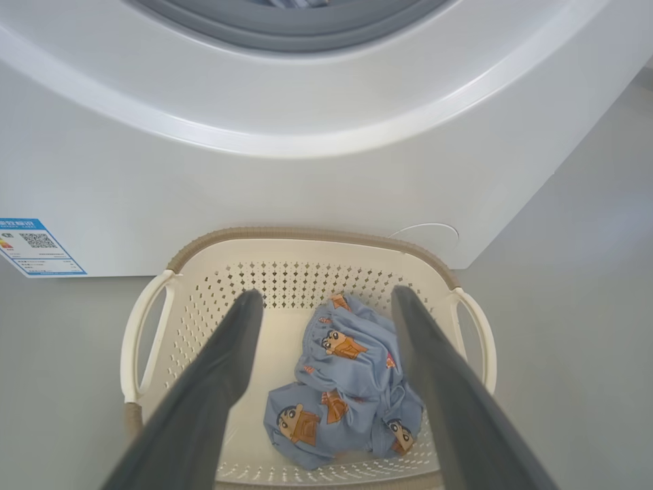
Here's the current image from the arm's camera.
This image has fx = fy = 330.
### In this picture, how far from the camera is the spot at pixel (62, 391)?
Close to 0.351 meters.

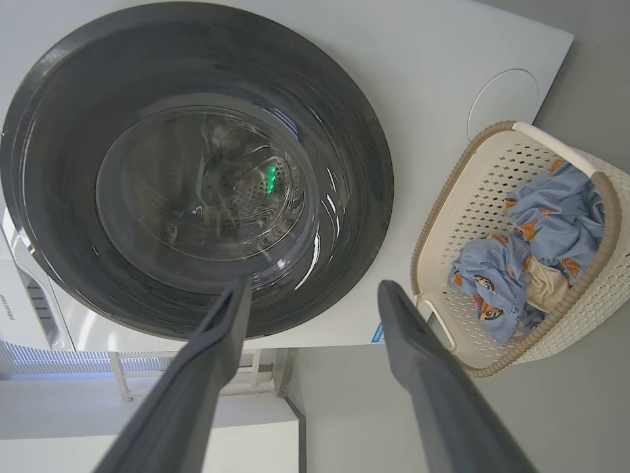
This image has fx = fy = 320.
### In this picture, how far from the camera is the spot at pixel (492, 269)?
Close to 0.435 meters.

